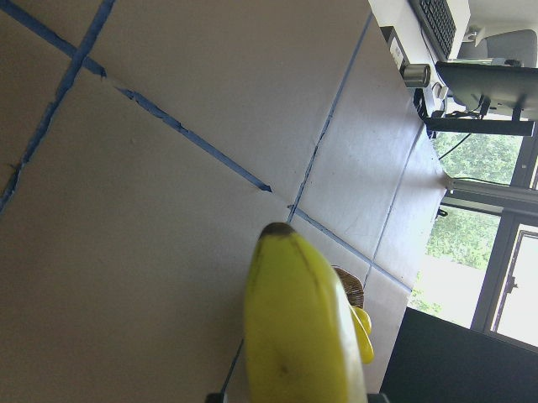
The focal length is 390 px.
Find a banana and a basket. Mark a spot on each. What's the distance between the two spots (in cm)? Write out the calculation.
Banana: at (301, 348), depth ≈ 13.5 cm
Basket: at (351, 285), depth ≈ 79.8 cm
Gap across the image ≈ 19.5 cm
Depth gap = 79.8 − 13.5 = 66.3 cm
Straight-line distance = √(gap across the image² + depth gap²) = √(19.5² + 66.3²) = 69.1 cm
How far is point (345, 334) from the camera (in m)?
0.146
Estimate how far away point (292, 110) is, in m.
0.596
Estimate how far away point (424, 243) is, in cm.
128.3
